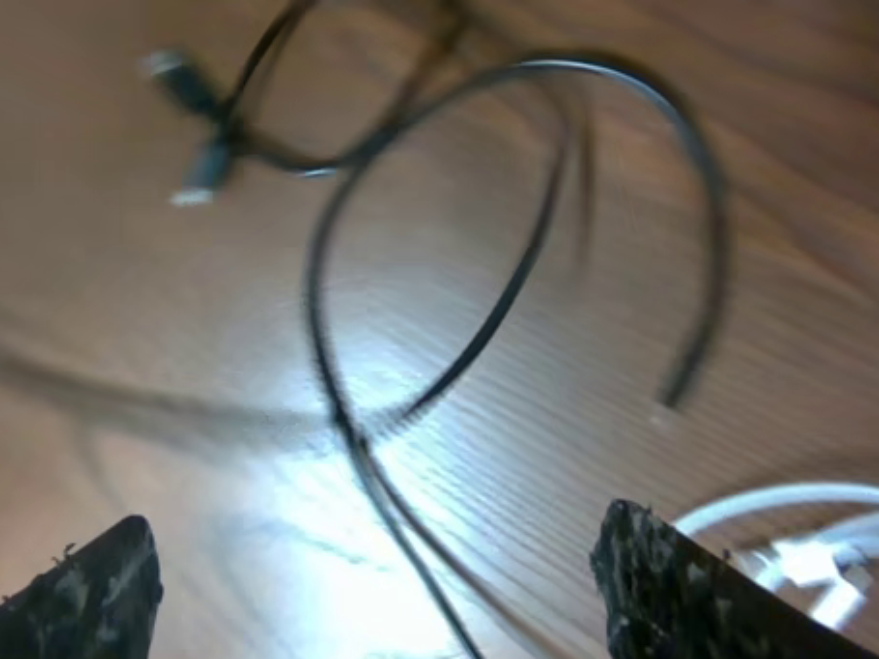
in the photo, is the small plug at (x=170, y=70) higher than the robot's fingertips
yes
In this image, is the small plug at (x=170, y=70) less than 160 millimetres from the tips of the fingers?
no
